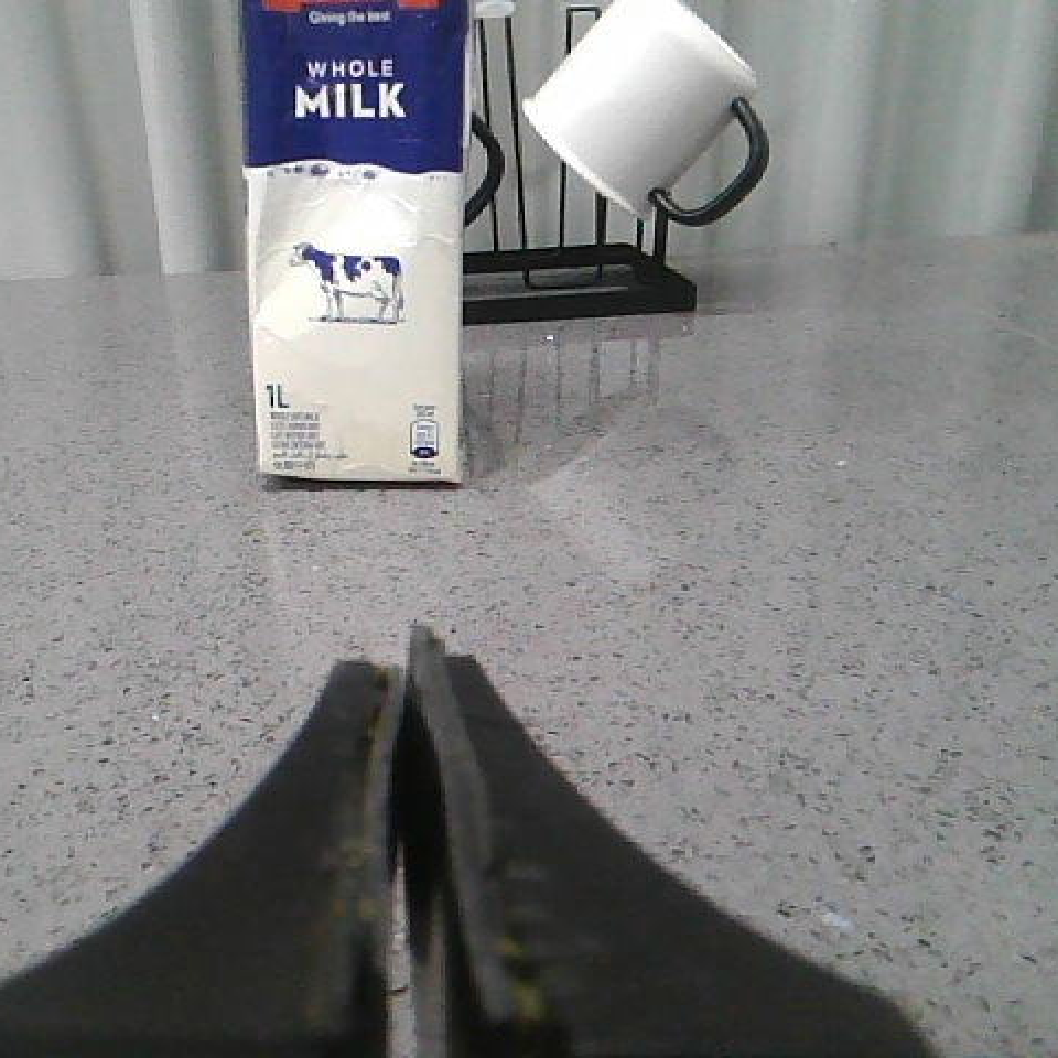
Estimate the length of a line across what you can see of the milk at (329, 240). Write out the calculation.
True size ≈ 7.1 cm
Opposite edges: (247, 240), (459, 240)
Size in the image = 459 - 247 = 212 px
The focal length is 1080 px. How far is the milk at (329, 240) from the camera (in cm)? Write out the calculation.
Distance = focal length · true size / size in the image = 1080 · 7.1 / 212 = 36.2 cm
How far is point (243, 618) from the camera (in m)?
0.31
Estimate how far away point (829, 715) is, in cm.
25.8
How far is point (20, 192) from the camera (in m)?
0.73
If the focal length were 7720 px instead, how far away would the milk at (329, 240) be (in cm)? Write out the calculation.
Distance = focal length · true size / size in the image = 7720 · 7.1 / 212 = 258.5 cm
